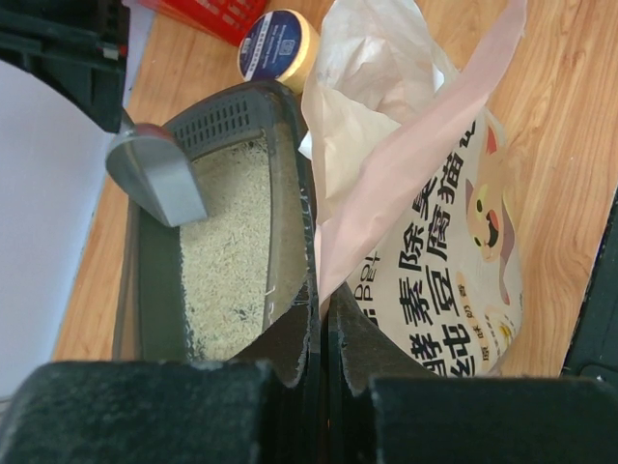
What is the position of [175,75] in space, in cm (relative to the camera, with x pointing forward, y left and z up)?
(66.3, 20.8, 24.4)

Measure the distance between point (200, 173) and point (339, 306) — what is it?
1.659 feet

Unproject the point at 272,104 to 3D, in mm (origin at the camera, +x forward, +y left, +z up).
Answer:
(438, 37, 132)

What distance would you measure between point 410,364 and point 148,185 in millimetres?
427

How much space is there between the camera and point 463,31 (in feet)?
1.380

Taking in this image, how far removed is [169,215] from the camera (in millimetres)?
494

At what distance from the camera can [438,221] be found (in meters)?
0.215

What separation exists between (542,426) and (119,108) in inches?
15.35

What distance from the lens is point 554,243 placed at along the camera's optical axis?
347 millimetres

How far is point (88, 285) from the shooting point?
703 millimetres

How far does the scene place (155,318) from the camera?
52.4cm

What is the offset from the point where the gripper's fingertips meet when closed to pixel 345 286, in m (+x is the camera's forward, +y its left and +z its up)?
(-0.018, -0.006, 0.002)

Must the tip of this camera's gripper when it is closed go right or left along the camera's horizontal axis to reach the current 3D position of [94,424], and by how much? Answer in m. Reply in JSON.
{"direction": "left", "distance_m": 0.022}

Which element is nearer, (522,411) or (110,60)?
(522,411)

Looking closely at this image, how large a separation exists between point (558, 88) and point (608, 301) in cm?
19.1

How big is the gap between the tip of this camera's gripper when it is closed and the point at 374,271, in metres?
0.031

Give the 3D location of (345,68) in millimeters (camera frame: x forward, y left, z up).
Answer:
(187, -16, 73)

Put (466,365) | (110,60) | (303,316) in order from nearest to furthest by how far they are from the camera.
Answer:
(303,316) < (466,365) < (110,60)

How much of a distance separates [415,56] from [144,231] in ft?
1.422

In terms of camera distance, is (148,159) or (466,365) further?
(148,159)

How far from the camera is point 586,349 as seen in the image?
1.058 feet

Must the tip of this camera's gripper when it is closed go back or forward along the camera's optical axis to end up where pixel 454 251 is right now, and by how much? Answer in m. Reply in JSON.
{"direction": "forward", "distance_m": 0.080}

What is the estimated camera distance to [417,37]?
0.645ft

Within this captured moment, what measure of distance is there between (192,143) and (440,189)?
0.367 meters

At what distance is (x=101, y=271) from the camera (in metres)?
0.689

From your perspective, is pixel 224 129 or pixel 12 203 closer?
pixel 224 129

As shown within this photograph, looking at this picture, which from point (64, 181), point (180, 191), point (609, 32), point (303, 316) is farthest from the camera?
point (64, 181)
